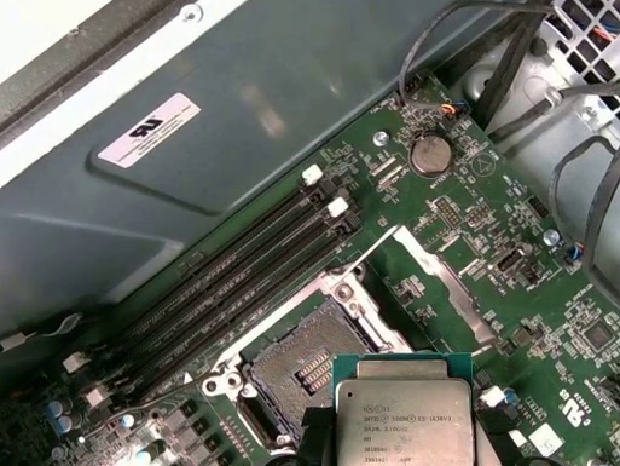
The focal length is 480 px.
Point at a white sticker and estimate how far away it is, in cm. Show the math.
Position in the image: (160, 125)
Endpoints: (112, 162), (190, 101)
Size in pixels = sqrt((190 - 112)**2 + (162 - 101)**2) = 99 px
True size ~ 3.0 cm
Distance from the camera = focal length * true size / size in pixels = 480 * 3.0 / 99 = 14.5 cm
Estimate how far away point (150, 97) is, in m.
0.129
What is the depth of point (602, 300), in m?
0.238
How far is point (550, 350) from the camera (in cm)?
23.6
